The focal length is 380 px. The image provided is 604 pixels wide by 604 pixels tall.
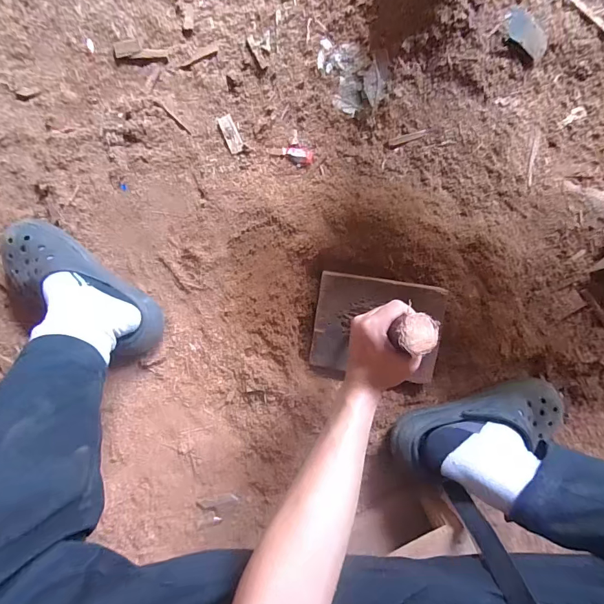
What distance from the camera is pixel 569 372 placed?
58.4 cm

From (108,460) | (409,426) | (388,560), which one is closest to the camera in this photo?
(388,560)

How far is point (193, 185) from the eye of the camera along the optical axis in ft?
1.986

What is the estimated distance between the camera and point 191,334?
23.55 inches

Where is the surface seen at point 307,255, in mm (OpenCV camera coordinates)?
(8, -70, 565)

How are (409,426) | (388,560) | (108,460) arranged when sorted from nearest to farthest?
(388,560) → (409,426) → (108,460)

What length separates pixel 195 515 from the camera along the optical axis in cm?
58.5

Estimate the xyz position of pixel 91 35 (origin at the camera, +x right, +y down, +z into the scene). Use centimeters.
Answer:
(-34.4, -43.6, 62.2)

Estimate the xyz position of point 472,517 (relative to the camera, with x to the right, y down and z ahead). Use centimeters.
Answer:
(19.4, 24.4, 43.3)

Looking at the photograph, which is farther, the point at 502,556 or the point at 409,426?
the point at 409,426

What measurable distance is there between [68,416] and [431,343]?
35.7 cm

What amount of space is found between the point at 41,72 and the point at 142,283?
15.04 inches

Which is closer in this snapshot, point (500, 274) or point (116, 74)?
point (500, 274)

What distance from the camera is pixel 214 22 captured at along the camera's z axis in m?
0.621

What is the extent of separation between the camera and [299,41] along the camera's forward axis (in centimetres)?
59.8

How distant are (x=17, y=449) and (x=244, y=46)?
627 mm

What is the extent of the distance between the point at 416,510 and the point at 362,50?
71.0cm

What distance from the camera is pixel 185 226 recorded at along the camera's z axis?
60.2cm

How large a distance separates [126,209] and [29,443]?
0.388 meters

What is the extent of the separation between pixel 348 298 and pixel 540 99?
45.4cm

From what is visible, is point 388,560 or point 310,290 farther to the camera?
point 310,290

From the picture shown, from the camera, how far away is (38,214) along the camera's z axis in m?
0.603

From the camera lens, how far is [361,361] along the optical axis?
0.404 m
